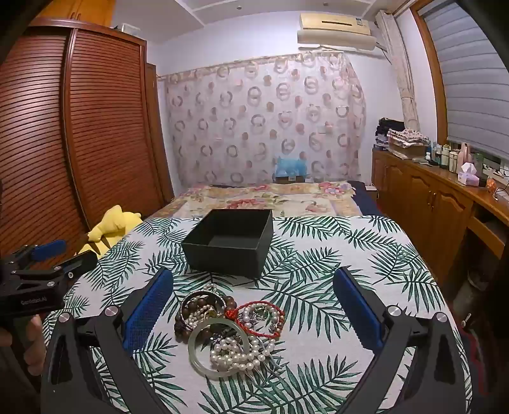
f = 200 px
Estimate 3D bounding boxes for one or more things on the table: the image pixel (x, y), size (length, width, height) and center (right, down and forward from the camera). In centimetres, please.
1. white pearl bracelet: [226, 354]; [6.5, 3.7, 2.5]; [-1.4, 15.4, 16.0] cm

